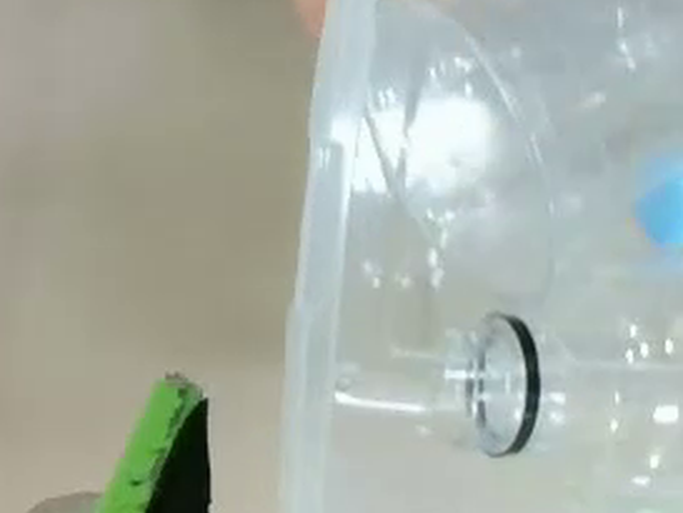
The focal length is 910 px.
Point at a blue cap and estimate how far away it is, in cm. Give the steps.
Location: (681, 203)
Edge pixels: (679, 153), (679, 246)
Size in the image = 246 - 153 = 93 px
Actual size: about 2.9 cm
Depth = focal length * actual size / size in the image = 910 * 2.9 / 93 = 28.4 cm
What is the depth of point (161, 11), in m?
0.373
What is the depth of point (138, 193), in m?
0.381
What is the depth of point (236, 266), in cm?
39.7
